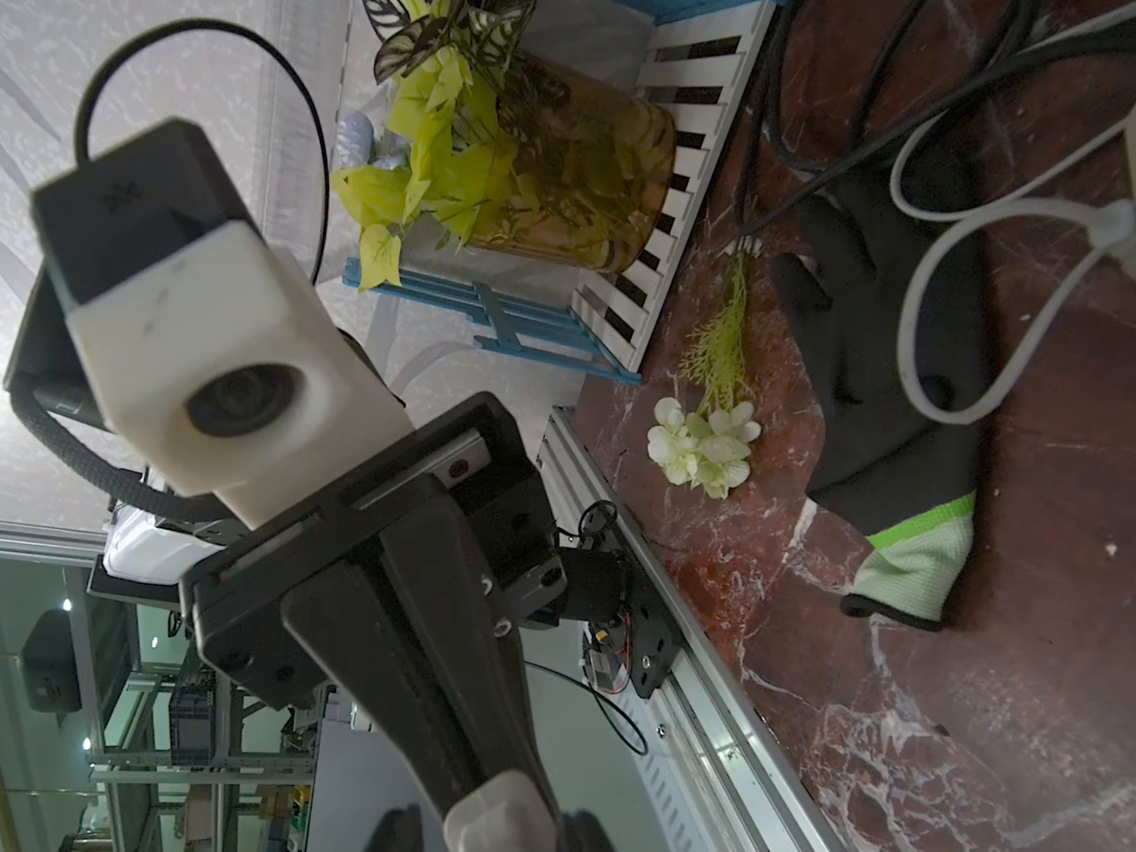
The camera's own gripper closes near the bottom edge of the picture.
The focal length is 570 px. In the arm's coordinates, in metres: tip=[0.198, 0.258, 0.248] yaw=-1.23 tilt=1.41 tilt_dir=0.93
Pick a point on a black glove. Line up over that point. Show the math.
Black glove: pixel (895, 472)
Spot straight below the gripper: (503, 832)
Gap right in the picture ≈ -0.070 m (as if seen from straight overhead; perspective puts the point's pixel right of the landing spot)
Gap up in the picture ≈ 0.148 m
Picture right, in the arm's axes = (cos(yaw), sin(yaw)) = (cos(-1.23), sin(-1.23)) = (0.334, -0.942)
Picture up, in the arm's axes = (-sin(yaw), cos(yaw)) = (0.942, 0.334)
Move = gap right · picture right + gap up · picture up = -0.070 · (0.334, -0.942) + 0.148 · (0.942, 0.334) = (0.116, 0.115) m
Goal = tip + move = (0.198, 0.258) + (0.116, 0.115) = (0.314, 0.373) m
Length of the move = √(0.116² + 0.115²) = 0.163 m
Already lined up (within 0.02 m)? 0.163 ≥ 0.02, so no
